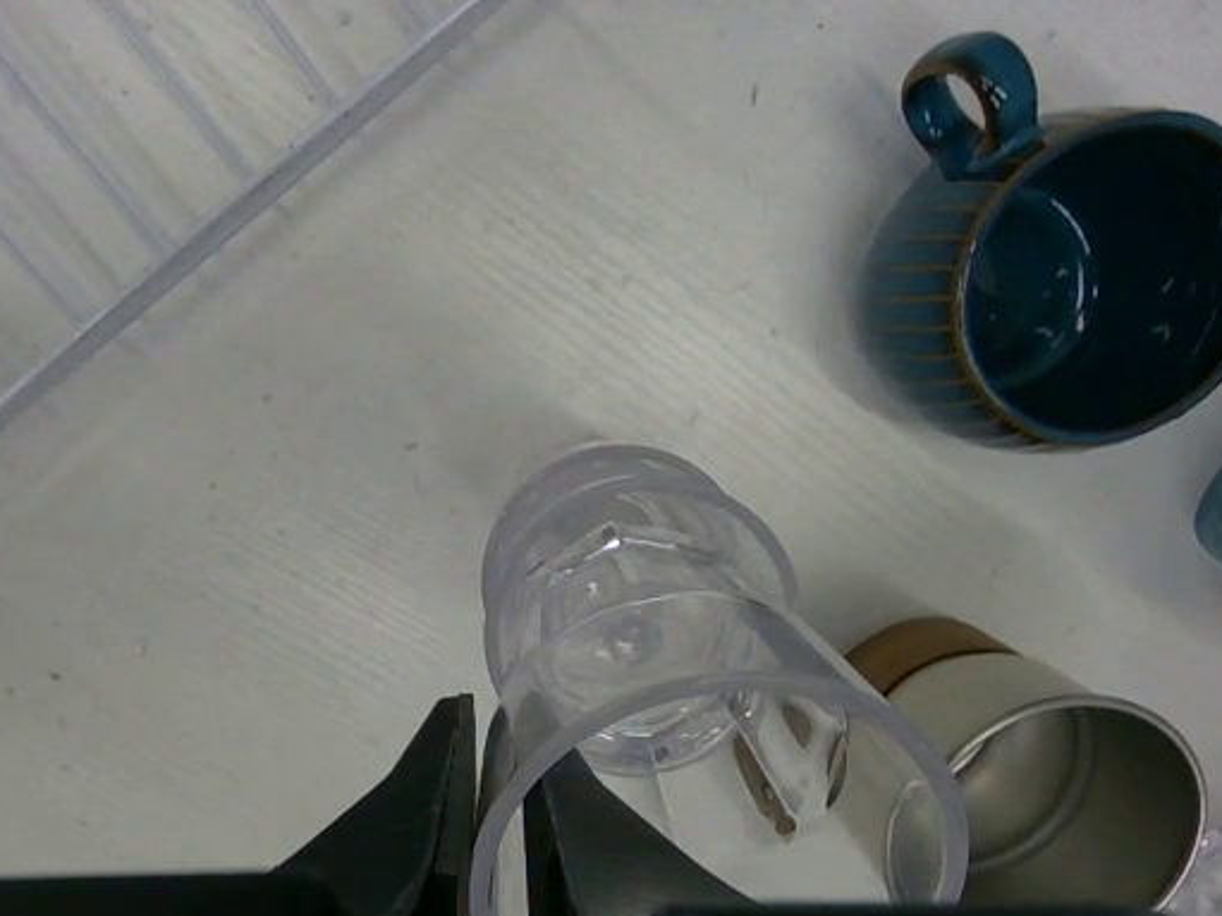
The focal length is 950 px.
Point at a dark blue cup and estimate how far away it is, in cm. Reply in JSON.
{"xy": [1058, 281], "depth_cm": 27.4}
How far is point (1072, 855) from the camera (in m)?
0.27
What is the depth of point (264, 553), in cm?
28.8
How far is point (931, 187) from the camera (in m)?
0.24
